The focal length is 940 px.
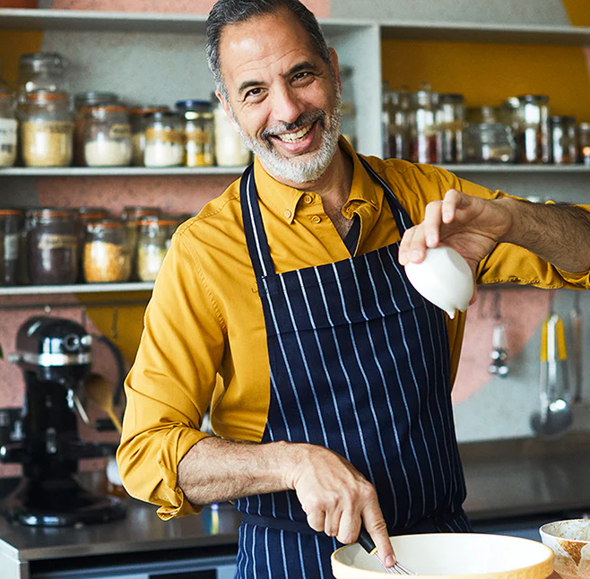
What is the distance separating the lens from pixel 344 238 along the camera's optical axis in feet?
5.20

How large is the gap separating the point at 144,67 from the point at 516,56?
4.13 feet

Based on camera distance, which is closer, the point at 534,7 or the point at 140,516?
the point at 140,516

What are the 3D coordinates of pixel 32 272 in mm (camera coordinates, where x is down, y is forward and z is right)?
(-47, 2550, -710)

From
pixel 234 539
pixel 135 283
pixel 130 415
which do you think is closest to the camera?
pixel 130 415

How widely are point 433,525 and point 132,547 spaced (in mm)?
906

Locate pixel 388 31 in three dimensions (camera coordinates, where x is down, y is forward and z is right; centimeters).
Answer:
(-79, 287, 29)

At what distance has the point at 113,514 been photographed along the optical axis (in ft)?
7.62

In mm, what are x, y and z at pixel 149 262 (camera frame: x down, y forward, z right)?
(-77, 2635, -408)

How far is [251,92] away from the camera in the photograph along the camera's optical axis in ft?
4.96

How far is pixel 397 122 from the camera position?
282 centimetres

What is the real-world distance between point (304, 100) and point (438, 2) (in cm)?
178

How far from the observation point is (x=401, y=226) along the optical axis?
5.31ft

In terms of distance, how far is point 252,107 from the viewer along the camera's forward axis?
4.97ft

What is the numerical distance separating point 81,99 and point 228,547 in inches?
51.3

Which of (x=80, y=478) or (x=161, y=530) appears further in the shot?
(x=80, y=478)

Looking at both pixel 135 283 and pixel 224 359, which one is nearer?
pixel 224 359

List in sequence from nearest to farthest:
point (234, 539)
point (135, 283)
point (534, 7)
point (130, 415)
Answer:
point (130, 415) < point (234, 539) < point (135, 283) < point (534, 7)

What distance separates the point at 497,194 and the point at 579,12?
1.85 metres

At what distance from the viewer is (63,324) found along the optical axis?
8.01 ft

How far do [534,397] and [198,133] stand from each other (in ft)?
4.80

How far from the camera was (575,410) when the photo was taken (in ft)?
10.6

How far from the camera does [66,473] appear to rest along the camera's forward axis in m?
2.49
